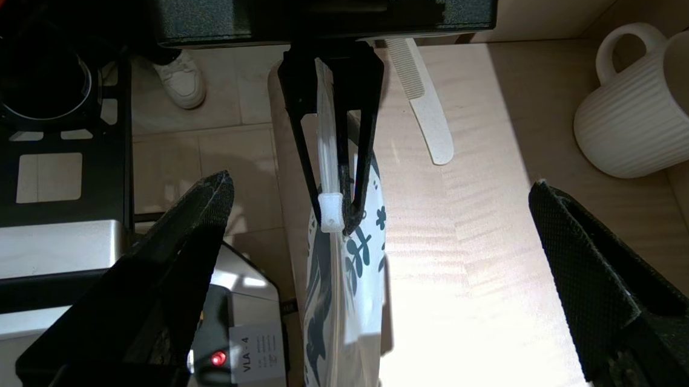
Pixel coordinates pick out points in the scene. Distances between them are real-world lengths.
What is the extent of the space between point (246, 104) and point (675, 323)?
3.949 feet

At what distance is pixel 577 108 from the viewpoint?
1.241 feet

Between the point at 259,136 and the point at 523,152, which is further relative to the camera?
the point at 259,136

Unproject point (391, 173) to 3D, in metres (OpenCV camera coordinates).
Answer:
(0.040, -0.018, 0.330)

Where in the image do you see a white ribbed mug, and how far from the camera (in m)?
(657,103), 0.287 m

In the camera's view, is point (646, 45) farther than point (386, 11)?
Yes

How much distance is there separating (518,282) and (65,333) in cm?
32.2

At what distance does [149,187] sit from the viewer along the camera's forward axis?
3.524 feet

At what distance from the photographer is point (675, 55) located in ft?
0.978

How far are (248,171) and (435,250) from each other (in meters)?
0.878

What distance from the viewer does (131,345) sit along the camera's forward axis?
2.45 inches

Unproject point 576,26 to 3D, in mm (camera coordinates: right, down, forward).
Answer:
(236, -170, 391)

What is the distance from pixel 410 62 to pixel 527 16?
0.386 ft

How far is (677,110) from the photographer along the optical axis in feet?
0.913

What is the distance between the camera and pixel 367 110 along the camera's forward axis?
0.478 ft

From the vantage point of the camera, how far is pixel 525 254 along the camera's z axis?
326mm

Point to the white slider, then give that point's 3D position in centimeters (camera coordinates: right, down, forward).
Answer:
(329, 211), at (-0.5, 0.5, 12.0)

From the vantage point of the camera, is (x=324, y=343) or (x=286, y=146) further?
(x=286, y=146)

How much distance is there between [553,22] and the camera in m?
0.377
